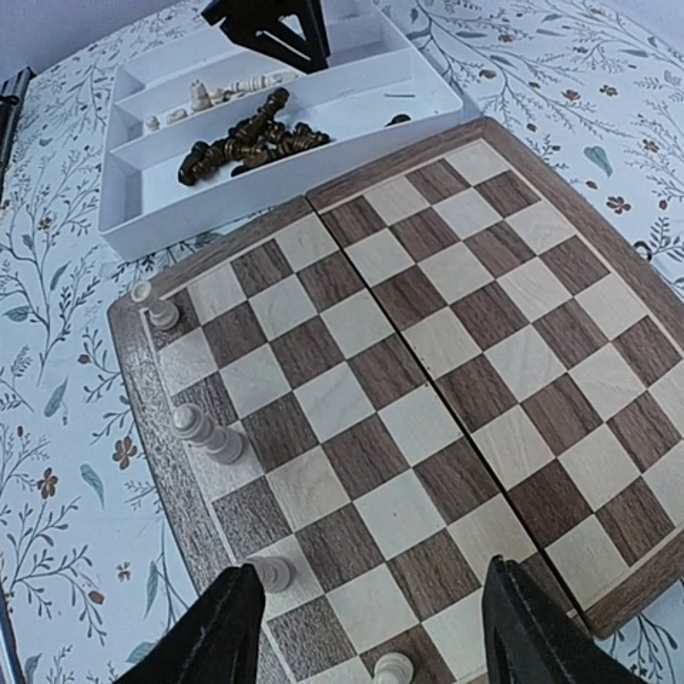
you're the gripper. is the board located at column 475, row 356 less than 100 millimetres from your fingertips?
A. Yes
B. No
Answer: B
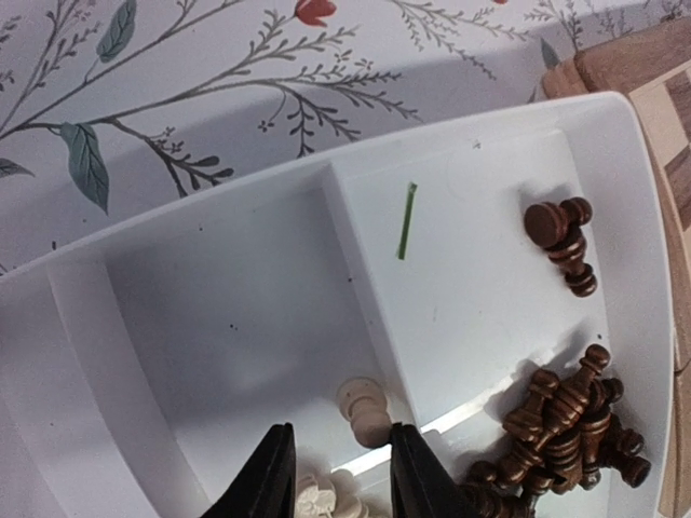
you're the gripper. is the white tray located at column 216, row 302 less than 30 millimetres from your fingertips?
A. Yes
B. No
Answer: B
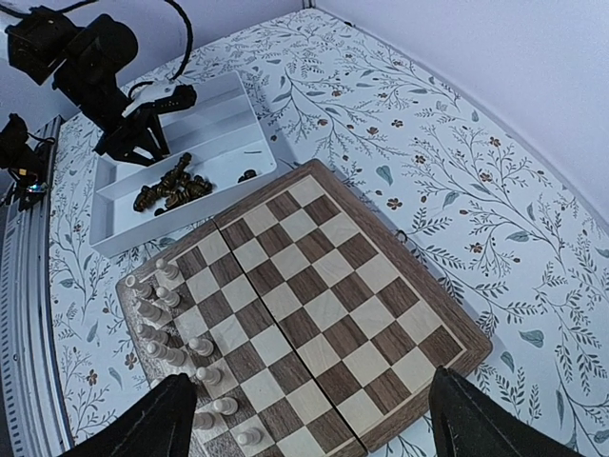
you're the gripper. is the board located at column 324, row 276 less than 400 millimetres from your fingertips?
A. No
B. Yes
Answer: B
